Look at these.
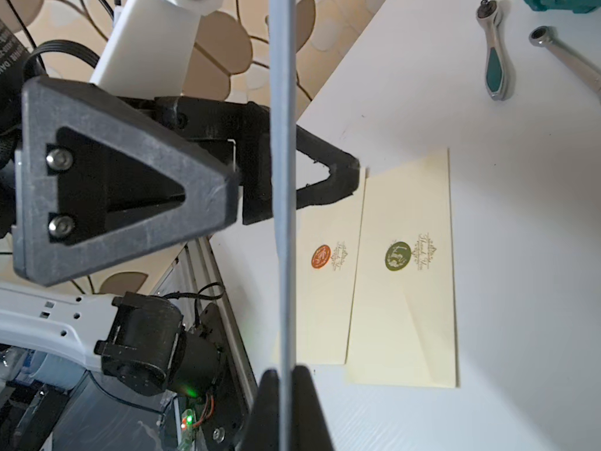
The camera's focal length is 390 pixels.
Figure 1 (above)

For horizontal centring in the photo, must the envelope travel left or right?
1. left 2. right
1. left
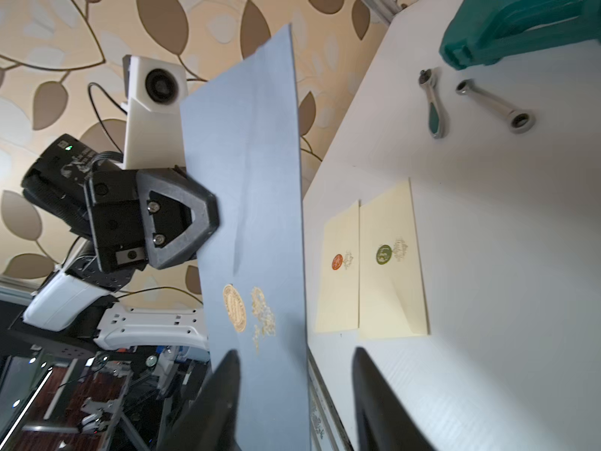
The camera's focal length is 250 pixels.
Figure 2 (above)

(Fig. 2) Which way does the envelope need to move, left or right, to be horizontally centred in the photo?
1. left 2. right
1. left
